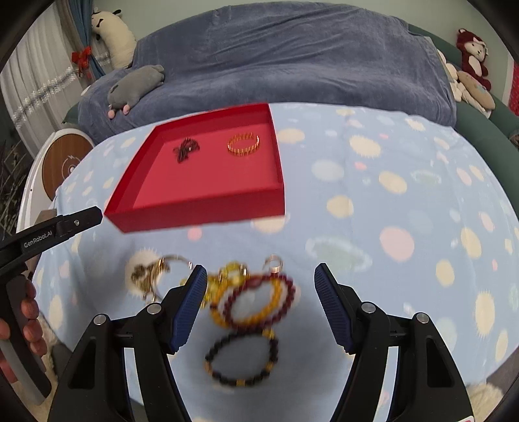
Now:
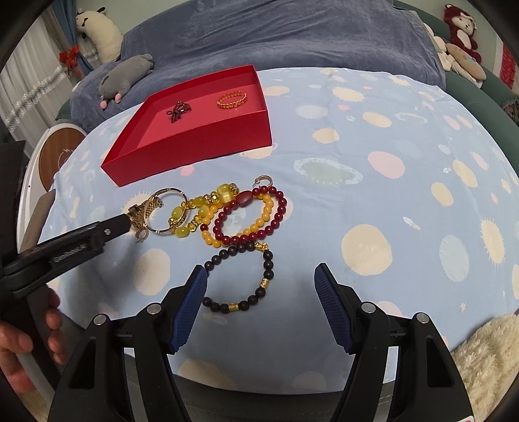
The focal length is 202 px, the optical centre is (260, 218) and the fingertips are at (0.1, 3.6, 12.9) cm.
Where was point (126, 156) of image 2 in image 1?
[130, 211]
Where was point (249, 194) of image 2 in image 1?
[259, 280]
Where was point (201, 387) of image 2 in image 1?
out of view
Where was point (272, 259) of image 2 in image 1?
[277, 345]
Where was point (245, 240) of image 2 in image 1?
[253, 325]
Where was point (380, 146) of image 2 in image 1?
[393, 220]
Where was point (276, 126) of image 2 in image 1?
[290, 191]
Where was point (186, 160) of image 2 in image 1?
[194, 221]
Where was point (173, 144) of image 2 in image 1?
[180, 206]
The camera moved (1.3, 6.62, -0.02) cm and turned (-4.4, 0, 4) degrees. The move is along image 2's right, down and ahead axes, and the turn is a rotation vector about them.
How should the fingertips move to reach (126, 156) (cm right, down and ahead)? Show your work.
Match in image 1: (130, 211)
Lens distortion: too large to triangulate
Depth ~ 20.9 cm
Right of the camera ~ -17.4 cm
Down from the camera ~ -8.0 cm
From the fingertips = (right, down, depth) - fingertips = (-17.4, -8.0, 20.9) - (0.1, 3.6, 12.9) = (-17.5, -11.6, 8.0) cm
Between the fingers? no
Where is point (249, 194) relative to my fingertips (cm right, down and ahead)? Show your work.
Match in image 1: (259, 280)
Lens distortion: small
Without the rotation = (259, 280) rotated by (4.4, 0, -4) degrees = (263, 263)
Disparity in y = 263 - 194 = 69 px
Pixels from centre = 263 - 218 = 45 px
Depth = (focal length * move down - pixels from centre * move ahead) / disparity = (202 * 6.62 - 45 * (-0.02)) / 69 = (1337.24 - (-0.9)) / 69 = 1338.14 / 69 = 19.4 cm
Right of the camera = (x - centre x) * depth / focal length = (249 - 260) * 19.4 / 202 = -1.1 cm
Down from the camera = (y - centre y) * depth / focal length = (194 - 218) * 19.4 / 202 = -2.3 cm
From the fingertips = (right, down, depth) - fingertips = (-1.1, -2.3, 19.4) - (0.1, 3.6, 12.9) = (-1.2, -5.9, 6.5) cm
Between the fingers? no
